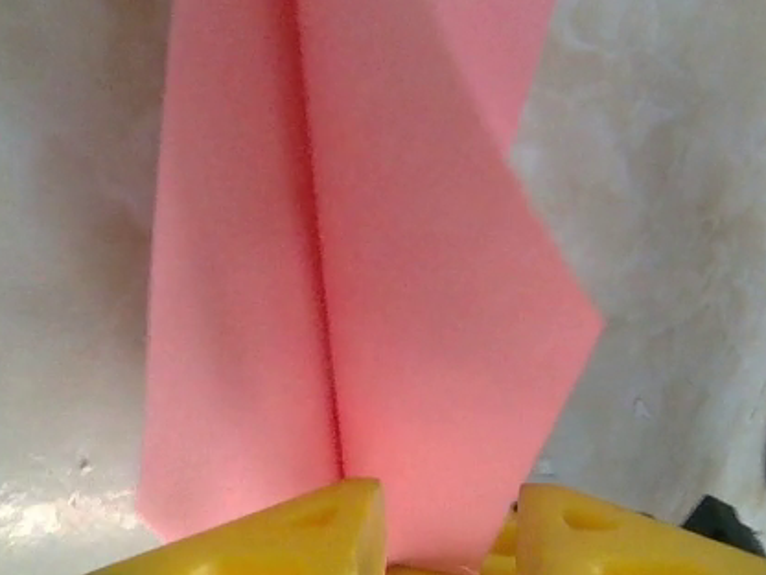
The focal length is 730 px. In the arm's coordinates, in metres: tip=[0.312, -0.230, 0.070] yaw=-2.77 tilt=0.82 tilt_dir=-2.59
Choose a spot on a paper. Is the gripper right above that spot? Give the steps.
Paper: at (308, 52)
Spot straight below the gripper: (230, 376)
Offset right in the picture ~ 0.016 m
Offset up in the picture ~ 0.056 m
Picture right, in the arm's axes = (cos(yaw), sin(yaw)) = (cos(-2.77), sin(-2.77)) = (-0.932, -0.363)
Picture up, in the arm's axes = (-sin(yaw), cos(yaw)) = (0.363, -0.932)
Move = offset right * picture right + offset up * picture up = 0.016 * (-0.932, -0.363) + 0.056 * (0.363, -0.932) = (0.005, -0.058) m
New position = tip + move = (0.312, -0.230) + (0.005, -0.058) = (0.317, -0.288) m
Distance to move = sqrt(0.005**2 + (-0.058)**2) = 0.058 m
Lined up (within 0.02 m)? 0.058 >= 0.02, so no
